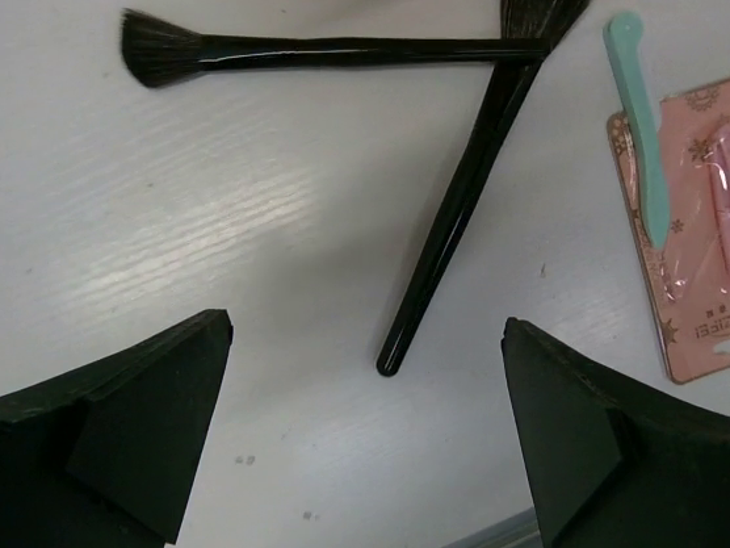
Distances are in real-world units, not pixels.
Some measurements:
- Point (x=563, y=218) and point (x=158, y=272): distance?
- Approx. 0.19 meters.
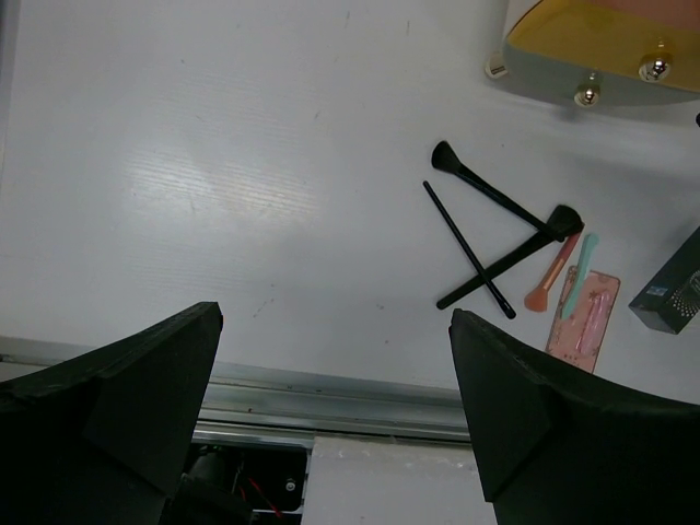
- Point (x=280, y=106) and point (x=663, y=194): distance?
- Approx. 0.46 meters.
